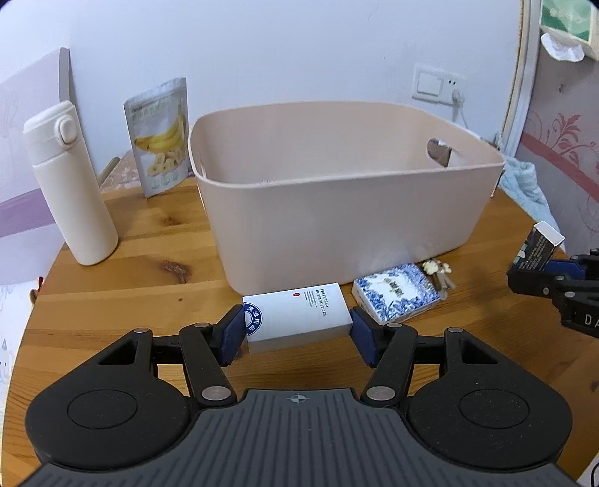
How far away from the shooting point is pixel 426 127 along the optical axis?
12.94 inches

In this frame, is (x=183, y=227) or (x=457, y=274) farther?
(x=183, y=227)

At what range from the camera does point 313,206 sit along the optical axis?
0.164 metres

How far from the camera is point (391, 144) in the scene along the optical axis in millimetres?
375

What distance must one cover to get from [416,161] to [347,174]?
0.341 ft

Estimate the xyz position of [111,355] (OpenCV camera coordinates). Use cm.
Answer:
(-6.1, 3.6, 7.2)

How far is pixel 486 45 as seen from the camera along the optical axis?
48.3 centimetres

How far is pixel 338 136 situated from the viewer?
35.1cm

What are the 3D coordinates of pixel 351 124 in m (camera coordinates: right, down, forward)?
(0.072, -0.162, 0.347)

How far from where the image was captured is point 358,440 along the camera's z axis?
4.5 centimetres

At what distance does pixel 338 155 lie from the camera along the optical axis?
1.209 feet

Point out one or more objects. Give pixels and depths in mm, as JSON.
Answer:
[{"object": "small beige trinket", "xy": [436, 268], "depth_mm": 247}, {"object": "blue round logo", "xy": [252, 318], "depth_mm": 143}, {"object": "white flask", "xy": [69, 184], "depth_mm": 197}, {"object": "wooden table", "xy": [112, 300], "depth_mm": 228}, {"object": "beige bin", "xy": [337, 195], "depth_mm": 162}, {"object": "blue-and-white patterned box", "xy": [395, 292], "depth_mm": 216}]

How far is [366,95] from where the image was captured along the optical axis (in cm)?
56.2

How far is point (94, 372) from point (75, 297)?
246 millimetres

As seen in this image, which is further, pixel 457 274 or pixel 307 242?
pixel 457 274

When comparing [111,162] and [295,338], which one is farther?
[111,162]

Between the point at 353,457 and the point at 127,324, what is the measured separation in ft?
0.778

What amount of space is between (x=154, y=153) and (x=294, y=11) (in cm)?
39.6
